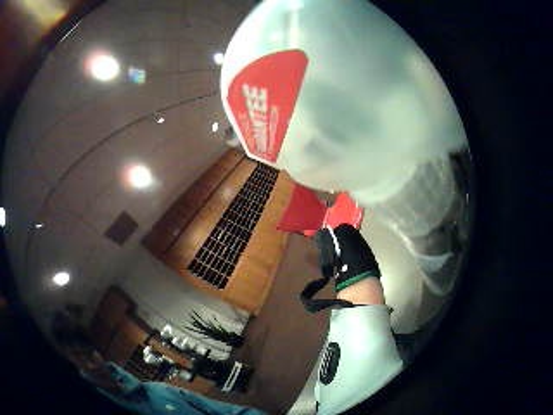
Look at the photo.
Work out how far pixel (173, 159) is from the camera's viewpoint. approximately 257 cm
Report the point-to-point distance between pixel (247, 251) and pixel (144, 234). approximately 247 cm
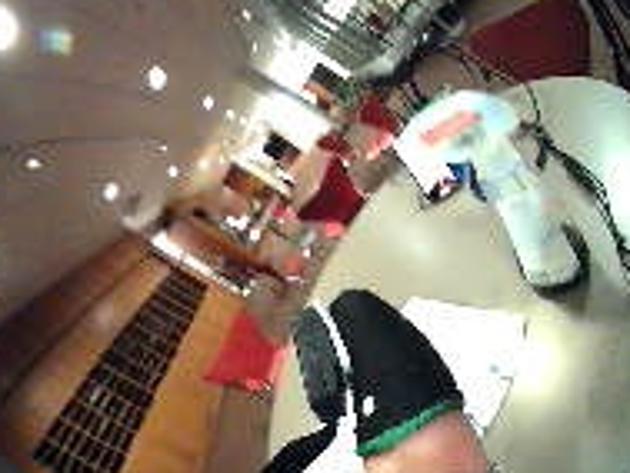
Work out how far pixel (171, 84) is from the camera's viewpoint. approximately 298 cm
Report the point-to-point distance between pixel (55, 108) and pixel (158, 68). approximately 153 cm
